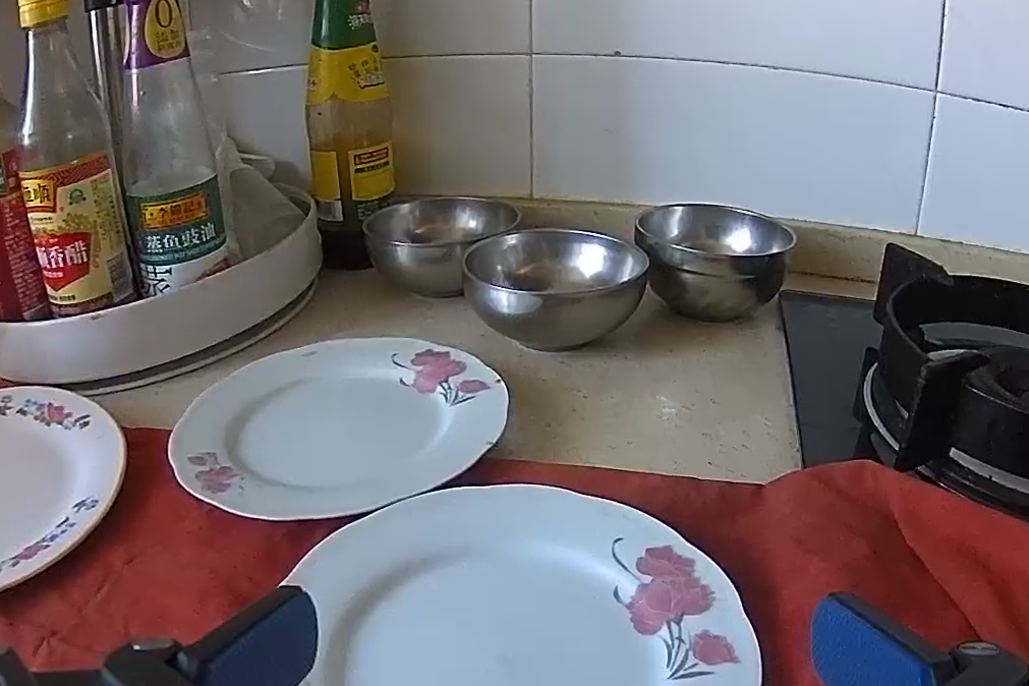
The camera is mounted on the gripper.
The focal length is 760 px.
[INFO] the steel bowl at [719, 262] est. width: 9.4cm
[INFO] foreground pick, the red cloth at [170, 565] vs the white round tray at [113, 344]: the red cloth
